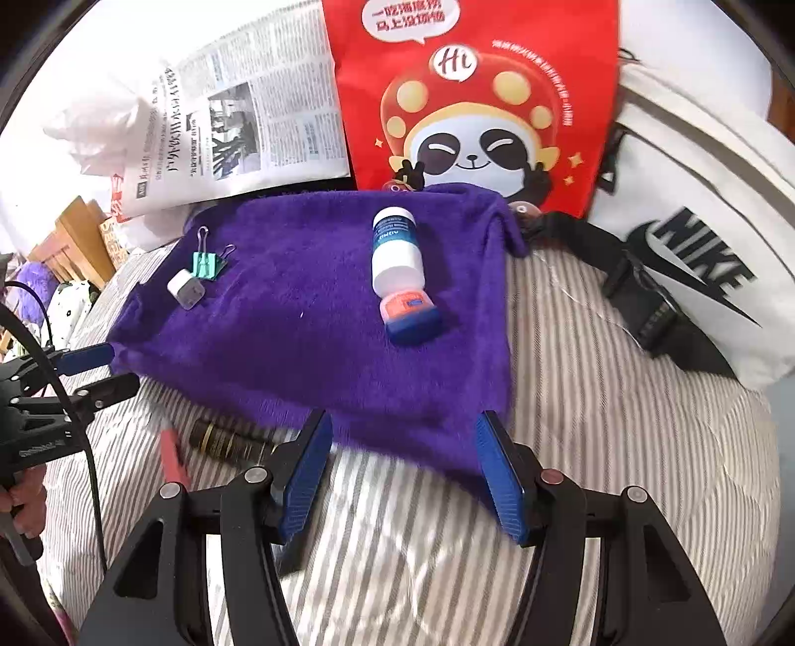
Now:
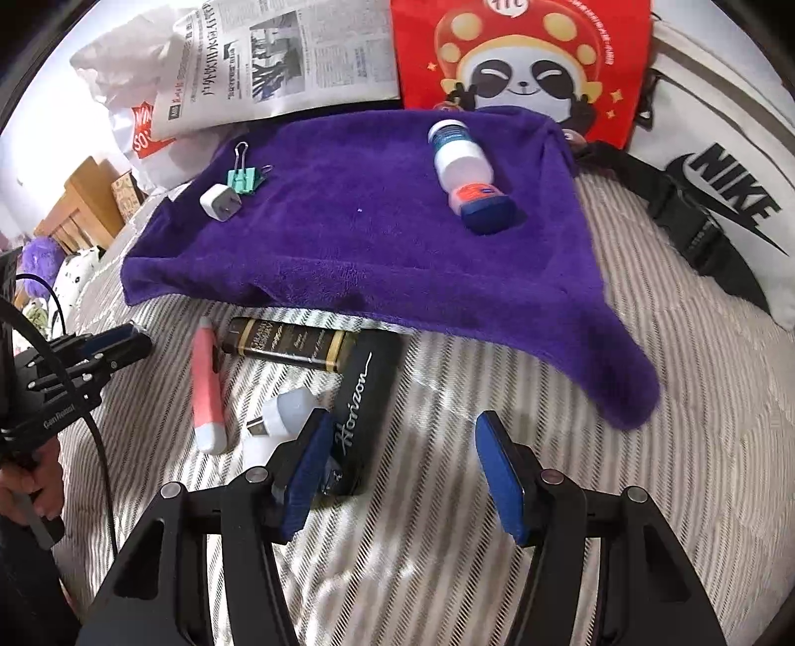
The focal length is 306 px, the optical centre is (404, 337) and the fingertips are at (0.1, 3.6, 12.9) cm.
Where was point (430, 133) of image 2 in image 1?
[374, 223]
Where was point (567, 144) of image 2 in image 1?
[517, 222]
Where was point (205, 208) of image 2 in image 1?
[173, 294]
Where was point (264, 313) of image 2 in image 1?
[220, 418]
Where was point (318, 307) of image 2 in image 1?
[261, 419]
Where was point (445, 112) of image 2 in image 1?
[394, 192]
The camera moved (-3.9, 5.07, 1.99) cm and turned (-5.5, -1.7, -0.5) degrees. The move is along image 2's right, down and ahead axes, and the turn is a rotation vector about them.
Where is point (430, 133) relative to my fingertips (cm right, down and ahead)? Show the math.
Same point in image 1: (374, 223)
Lens distortion: too large to triangulate
Estimated depth ≈ 20.8 cm
Right of the camera ≈ 2.1 cm
Down from the camera ≈ -16.5 cm
Offset = (right, down, depth) - fingertips = (2.1, -16.5, 20.8) - (0.1, 3.6, 12.9) = (2.0, -20.1, 7.9) cm
Between the fingers? no
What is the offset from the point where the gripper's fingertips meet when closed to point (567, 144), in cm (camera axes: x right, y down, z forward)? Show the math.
Same point in image 1: (517, 222)
Lens distortion: too large to triangulate
Estimated depth ≈ 18.9 cm
Right of the camera ≈ 13.4 cm
Down from the camera ≈ -15.9 cm
Offset = (right, down, depth) - fingertips = (13.4, -15.9, 18.9) - (0.1, 3.6, 12.9) = (13.3, -19.5, 6.0) cm
Between the fingers? no
